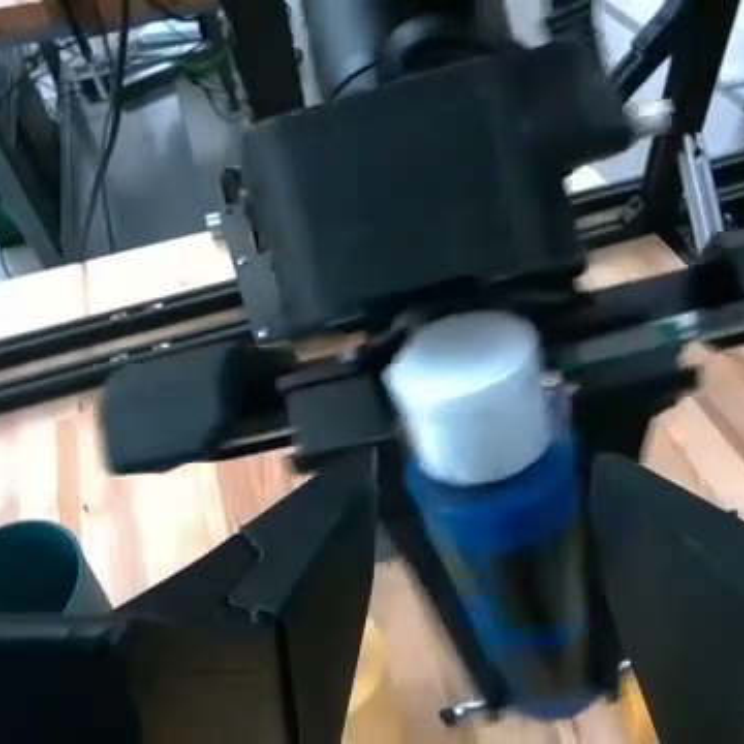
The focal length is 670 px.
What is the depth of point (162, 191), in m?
2.165
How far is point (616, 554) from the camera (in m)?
0.094
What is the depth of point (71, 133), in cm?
220.1
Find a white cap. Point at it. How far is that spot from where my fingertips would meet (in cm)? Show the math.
Where the fingertips would meet: at (490, 494), depth ≈ 11.0 cm
White cap: at (461, 379), depth ≈ 11.3 cm
Ahead = object depth - fingertip depth = 11.3 - 11.0 = 0.3 cm
Right of the fingertips ≈ -0.4 cm
Down from the fingertips ≈ -1.9 cm
Distance = √(ahead² + right² + down²) = √(0.3² + (-0.4)² + (-1.9)²) = 2.0 cm
